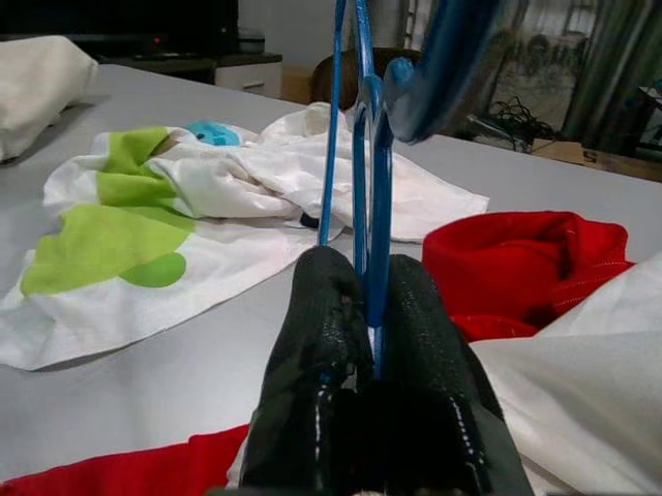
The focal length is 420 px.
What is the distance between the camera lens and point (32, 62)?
530mm

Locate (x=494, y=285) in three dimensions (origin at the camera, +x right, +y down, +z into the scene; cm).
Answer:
(8.9, 2.1, 22.0)

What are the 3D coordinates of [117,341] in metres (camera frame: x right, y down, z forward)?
(-0.109, 0.050, 0.218)

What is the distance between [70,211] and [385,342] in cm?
26.1

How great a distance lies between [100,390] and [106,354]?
22 millimetres

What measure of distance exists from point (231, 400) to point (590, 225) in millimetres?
204

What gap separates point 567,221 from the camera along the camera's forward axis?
0.224 meters

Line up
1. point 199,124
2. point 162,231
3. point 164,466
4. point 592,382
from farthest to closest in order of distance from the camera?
point 199,124, point 162,231, point 164,466, point 592,382

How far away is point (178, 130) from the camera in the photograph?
1.185 ft

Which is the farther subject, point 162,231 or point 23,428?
point 162,231

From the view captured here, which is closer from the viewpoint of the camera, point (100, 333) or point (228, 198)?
point (100, 333)

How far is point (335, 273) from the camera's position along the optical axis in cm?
7.7

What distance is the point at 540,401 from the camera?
122 millimetres

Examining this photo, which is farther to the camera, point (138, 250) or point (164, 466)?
point (138, 250)

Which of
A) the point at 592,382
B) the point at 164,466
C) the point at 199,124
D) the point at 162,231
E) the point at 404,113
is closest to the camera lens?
the point at 404,113

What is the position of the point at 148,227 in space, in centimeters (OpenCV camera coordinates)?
(-12.2, -1.3, 28.6)

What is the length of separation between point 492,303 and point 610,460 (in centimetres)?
11.6

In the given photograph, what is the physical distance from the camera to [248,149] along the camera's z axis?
0.358 m

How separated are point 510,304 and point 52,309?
0.791 ft

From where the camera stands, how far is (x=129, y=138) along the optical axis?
1.094ft

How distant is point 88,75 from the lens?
598 millimetres

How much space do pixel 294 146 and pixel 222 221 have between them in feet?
0.328

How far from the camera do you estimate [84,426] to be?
0.177m
